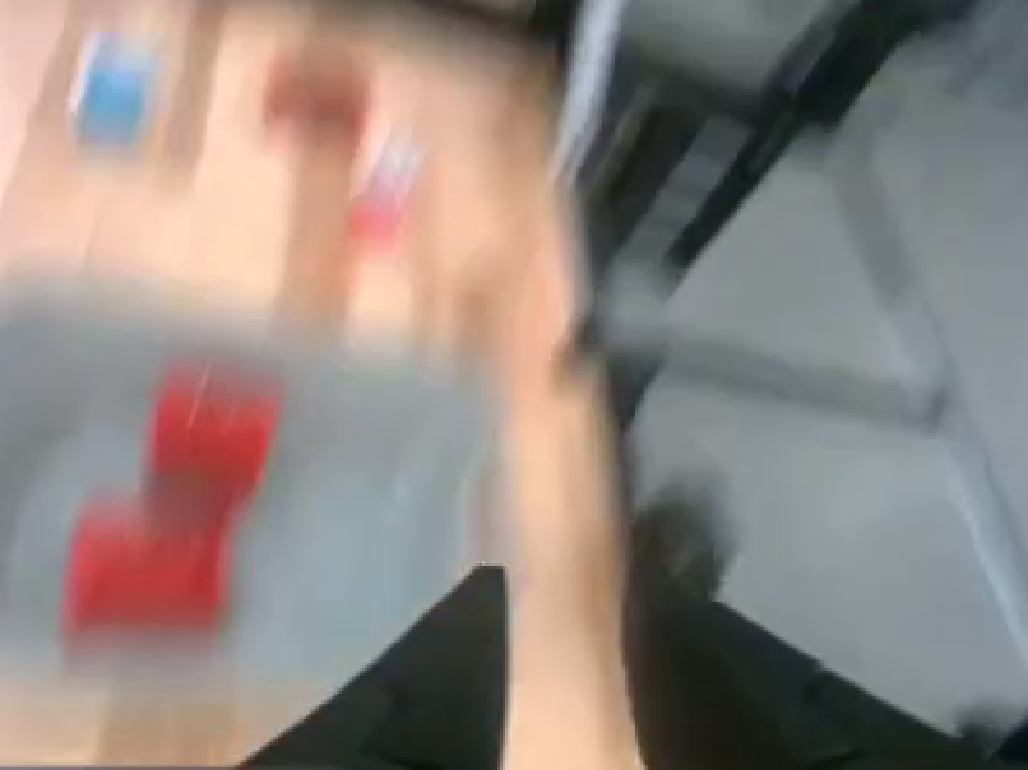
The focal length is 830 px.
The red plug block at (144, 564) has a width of 0.05 m.
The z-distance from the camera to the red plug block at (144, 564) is 0.31 m.
